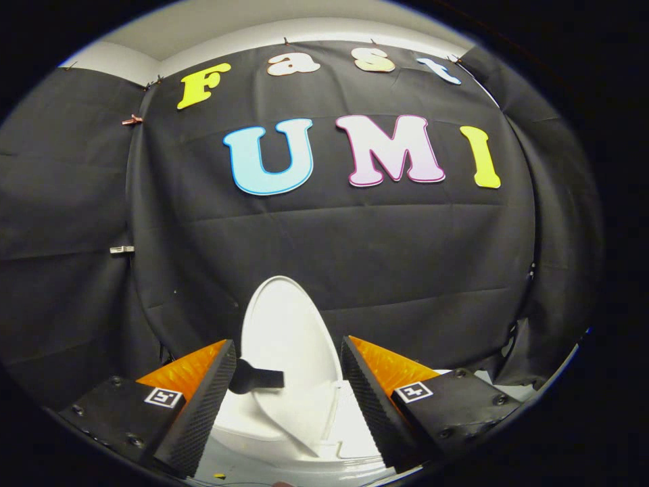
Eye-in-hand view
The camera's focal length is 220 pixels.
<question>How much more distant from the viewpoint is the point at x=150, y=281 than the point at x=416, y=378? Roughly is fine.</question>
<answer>about 62 centimetres</answer>
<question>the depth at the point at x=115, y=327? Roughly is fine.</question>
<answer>about 54 centimetres</answer>
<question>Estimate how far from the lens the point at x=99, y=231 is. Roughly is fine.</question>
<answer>about 54 centimetres</answer>
